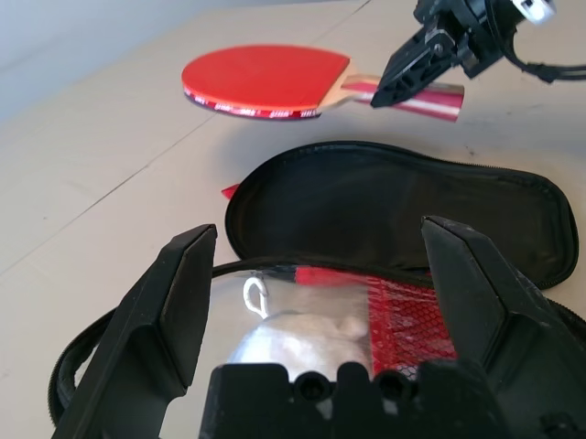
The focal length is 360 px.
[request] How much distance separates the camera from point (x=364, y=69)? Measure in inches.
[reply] About 19.4 inches from the camera.
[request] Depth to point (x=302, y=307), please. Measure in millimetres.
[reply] Approximately 251 millimetres.
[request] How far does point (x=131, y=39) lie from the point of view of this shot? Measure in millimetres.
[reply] That's 861 millimetres.
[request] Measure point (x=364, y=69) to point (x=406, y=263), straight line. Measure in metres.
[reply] The distance is about 0.341 metres.
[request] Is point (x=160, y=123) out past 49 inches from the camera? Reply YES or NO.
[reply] NO.
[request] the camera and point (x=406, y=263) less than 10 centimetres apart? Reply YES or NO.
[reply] NO.
